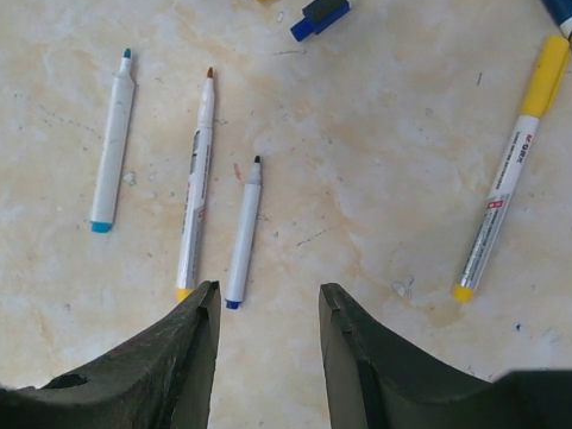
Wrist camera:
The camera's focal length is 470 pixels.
Input: In this picture, how far from the camera is the spot at (170, 58)? I need it in cm.
Output: 28.1 cm
Input: Does the spot at (550, 168) appear deeper in the image than the spot at (46, 155)? (Y/N)
Output: N
Input: how far between the spot at (121, 390) and the spot at (194, 277)
I need it in cm.
Output: 20.7 cm
Input: Need the camera-distance difference: the spot at (271, 23) minus the spot at (121, 390). I need it in cm.
Output: 20.7 cm
Input: Tell me if the spot at (194, 277) is nearer to the camera than 21 cm. (Y/N)
Output: N
Input: distance from camera to the spot at (199, 241)? I need it in cm.
Output: 27.2 cm
